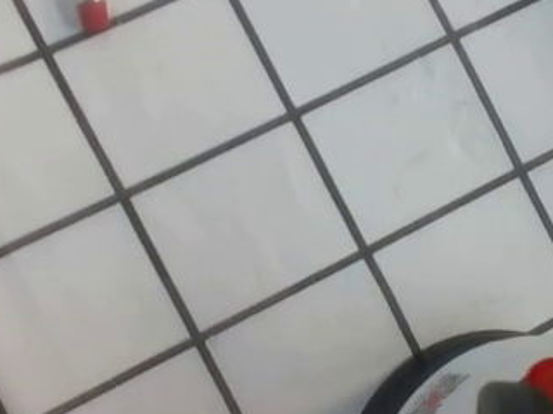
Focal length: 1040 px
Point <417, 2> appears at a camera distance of 273 mm.
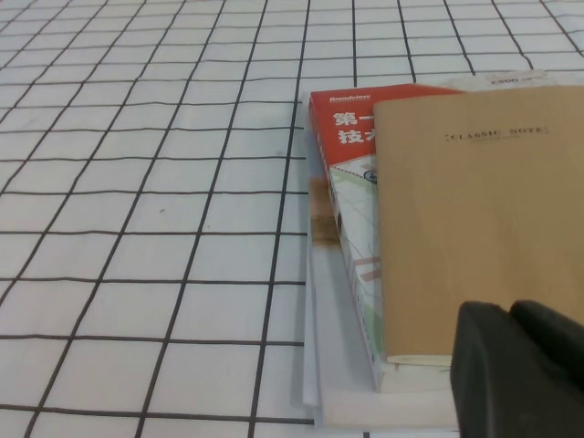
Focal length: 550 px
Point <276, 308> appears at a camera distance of 285 mm.
